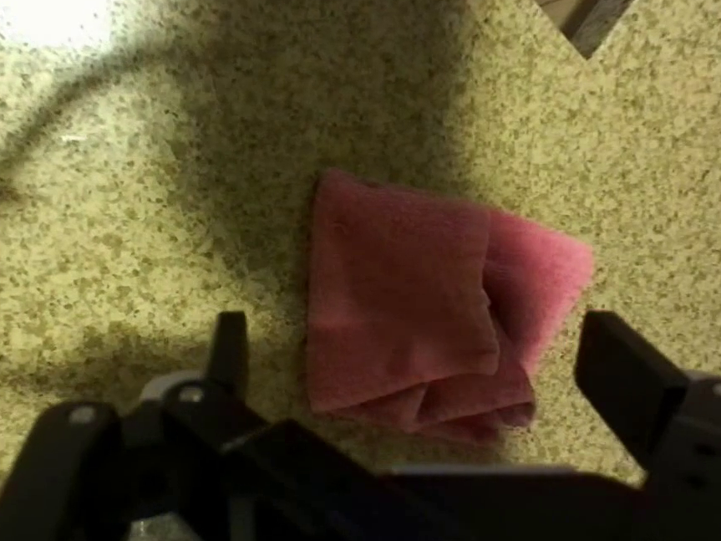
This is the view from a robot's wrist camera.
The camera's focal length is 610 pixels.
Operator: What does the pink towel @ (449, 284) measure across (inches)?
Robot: 5.8 in
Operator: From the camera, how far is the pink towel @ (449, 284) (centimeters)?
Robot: 33.4 cm
